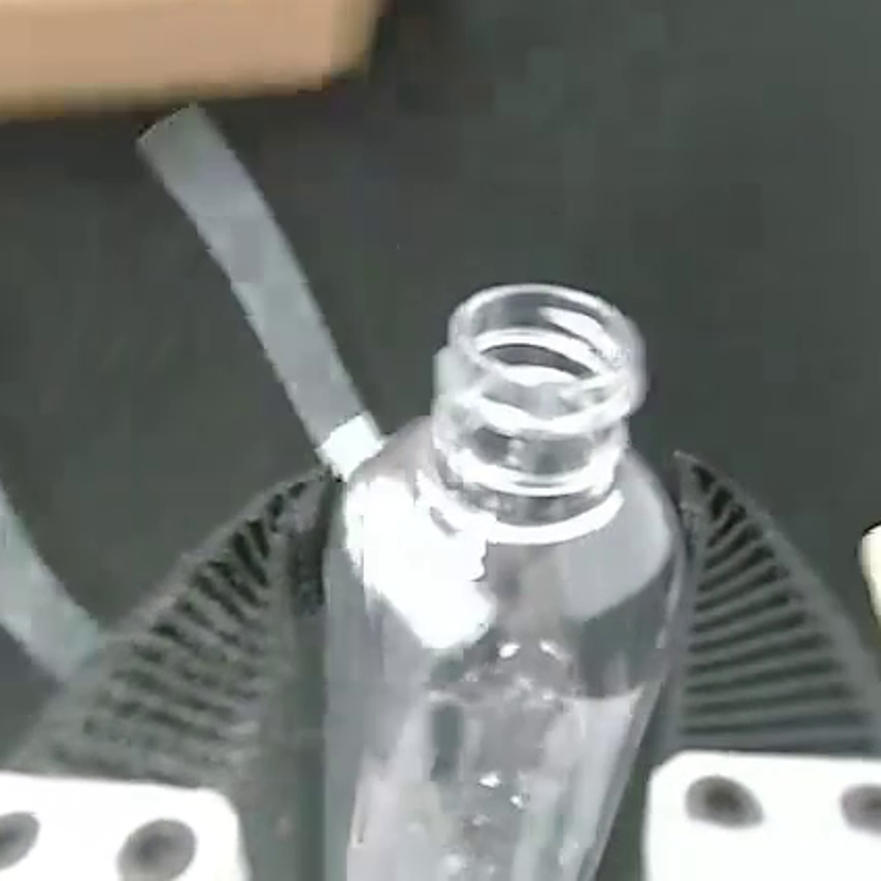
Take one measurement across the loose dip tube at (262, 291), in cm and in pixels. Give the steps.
True size ≈ 1.8 cm
Edges: (241, 304), (302, 268)
Apparent size = √((302 − 241)² + (304 − 268)²) = 71 px
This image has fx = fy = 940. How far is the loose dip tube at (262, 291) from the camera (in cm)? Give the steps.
Depth = focal length × true size / apparent size = 940 × 1.8 / 71 = 23.8 cm
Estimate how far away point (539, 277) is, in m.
0.254
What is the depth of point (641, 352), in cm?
25.7
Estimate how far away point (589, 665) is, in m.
0.109
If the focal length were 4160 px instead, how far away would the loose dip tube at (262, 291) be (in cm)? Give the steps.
Depth = focal length × true size / apparent size = 4160 × 1.8 / 71 = 105.5 cm
